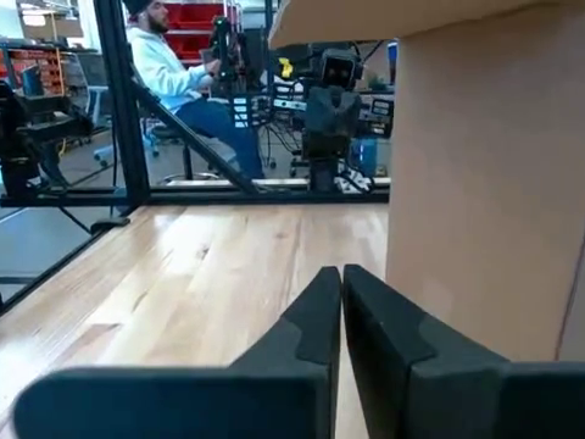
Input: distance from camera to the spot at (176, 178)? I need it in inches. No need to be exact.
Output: roughly 35 in
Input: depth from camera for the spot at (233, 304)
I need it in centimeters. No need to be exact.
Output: roughly 44 cm
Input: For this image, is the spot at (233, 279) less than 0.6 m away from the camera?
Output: yes
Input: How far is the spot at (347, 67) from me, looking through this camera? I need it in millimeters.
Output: roughly 574 mm
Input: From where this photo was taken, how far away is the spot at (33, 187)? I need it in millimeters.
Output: roughly 798 mm
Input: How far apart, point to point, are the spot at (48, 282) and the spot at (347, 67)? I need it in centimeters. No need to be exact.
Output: roughly 50 cm
